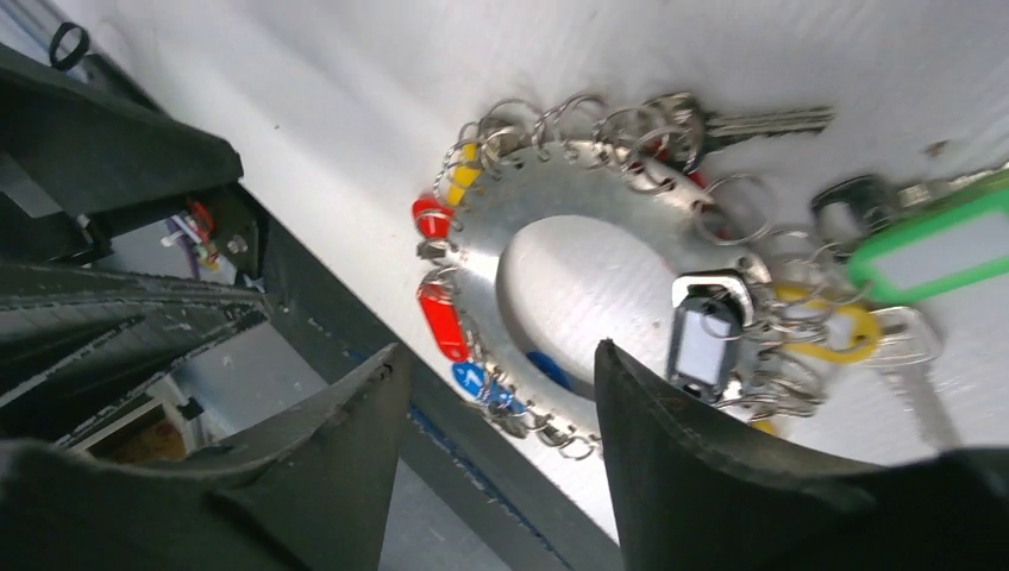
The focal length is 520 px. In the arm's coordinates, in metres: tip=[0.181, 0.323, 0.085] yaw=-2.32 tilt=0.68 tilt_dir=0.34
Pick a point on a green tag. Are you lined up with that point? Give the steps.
Green tag: at (940, 250)
Where the gripper would land if it went straight down: (603, 258)
Error right in the picture ~ 0.092 m
Error up in the picture ~ 0.033 m
Picture right, in the arm's axes = (cos(yaw), sin(yaw)) = (cos(-2.32), sin(-2.32)) = (-0.681, -0.732)
Picture up, in the arm's axes = (-sin(yaw), cos(yaw)) = (0.732, -0.681)
Move = error right * picture right + error up * picture up = 0.092 * (-0.681, -0.732) + 0.033 * (0.732, -0.681) = (-0.038, -0.090) m
Goal = tip + move = (0.181, 0.323) + (-0.038, -0.090) = (0.143, 0.233) m
Distance to move = sqrt((-0.038)**2 + (-0.090)**2) = 0.098 m
Lined up (within 0.02 m)? 0.098 >= 0.02, so no
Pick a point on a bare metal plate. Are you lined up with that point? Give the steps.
Bare metal plate: at (540, 189)
Where the gripper would land if it went straight down: (603, 258)
Error right in the picture ~ -0.028 m
Error up in the picture ~ 0.021 m
Picture right, in the arm's axes = (cos(yaw), sin(yaw)) = (cos(-2.32), sin(-2.32)) = (-0.681, -0.732)
Picture up, in the arm's axes = (-sin(yaw), cos(yaw)) = (0.732, -0.681)
Move = error right * picture right + error up * picture up = -0.028 * (-0.681, -0.732) + 0.021 * (0.732, -0.681) = (0.034, 0.006) m
Goal = tip + move = (0.181, 0.323) + (0.034, 0.006) = (0.215, 0.329) m
Distance to move = sqrt(0.034**2 + 0.006**2) = 0.035 m
Lined up (within 0.02 m)? 0.035 >= 0.02, so no
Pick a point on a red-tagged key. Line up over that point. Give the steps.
Red-tagged key: at (436, 302)
Where the gripper would land if it went straight down: (603, 258)
Error right in the picture ~ -0.086 m
Error up in the picture ~ -0.053 m
Picture right, in the arm's axes = (cos(yaw), sin(yaw)) = (cos(-2.32), sin(-2.32)) = (-0.681, -0.732)
Picture up, in the arm's axes = (-sin(yaw), cos(yaw)) = (0.732, -0.681)
Move = error right * picture right + error up * picture up = -0.086 * (-0.681, -0.732) + (-0.053) * (0.732, -0.681) = (0.020, 0.099) m
Goal = tip + move = (0.181, 0.323) + (0.020, 0.099) = (0.201, 0.422) m
Distance to move = sqrt(0.020**2 + 0.099**2) = 0.101 m
Lined up already (within 0.02 m)? 0.101 >= 0.02, so no
